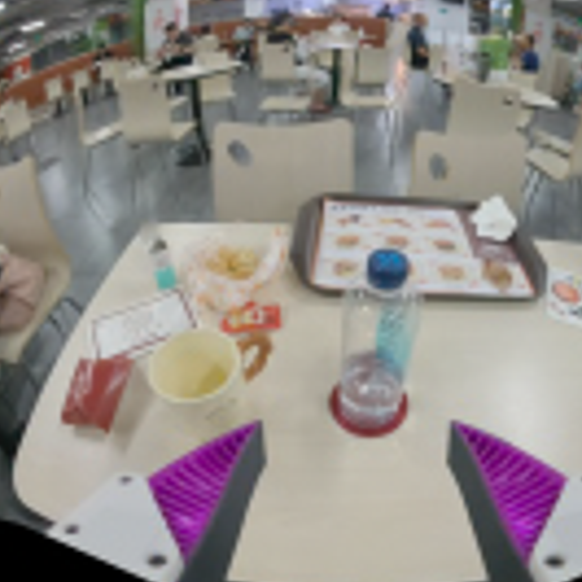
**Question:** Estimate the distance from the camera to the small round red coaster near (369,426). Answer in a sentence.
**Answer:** The small round red coaster near (369,426) sits about 38.3 centimetres away.

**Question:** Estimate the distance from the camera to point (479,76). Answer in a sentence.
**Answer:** Point (479,76) sits about 198.5 centimetres away.

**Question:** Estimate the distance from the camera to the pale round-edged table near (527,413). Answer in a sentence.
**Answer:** The pale round-edged table near (527,413) sits about 38.0 centimetres away.

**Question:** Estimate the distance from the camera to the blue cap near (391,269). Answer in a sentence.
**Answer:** The blue cap near (391,269) sits about 27.1 centimetres away.

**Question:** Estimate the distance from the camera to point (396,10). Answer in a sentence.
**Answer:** Point (396,10) sits about 562.8 centimetres away.

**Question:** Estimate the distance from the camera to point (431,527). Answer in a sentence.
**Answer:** Point (431,527) sits about 30.1 centimetres away.

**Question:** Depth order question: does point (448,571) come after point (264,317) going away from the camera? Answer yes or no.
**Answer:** No

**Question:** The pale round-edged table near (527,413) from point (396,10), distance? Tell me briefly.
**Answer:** Close to 774.8 centimetres.

